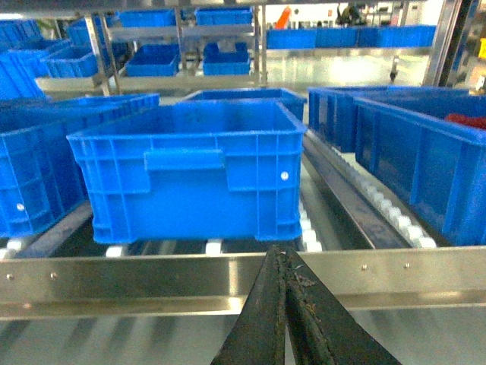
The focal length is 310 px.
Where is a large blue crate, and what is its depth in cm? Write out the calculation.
Location: (191, 170)
Edges: (83, 173), (299, 169)
Span in the image = sqrt((299 - 83)**2 + (173 - 169)**2) = 216 px
Actual span ~ 29.5 cm
Distance from the camera = focal length * actual span / span in the image = 310 * 29.5 / 216 = 42.3 cm
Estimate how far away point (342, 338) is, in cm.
6.3
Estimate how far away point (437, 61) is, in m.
0.97
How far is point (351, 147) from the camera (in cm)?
83.7
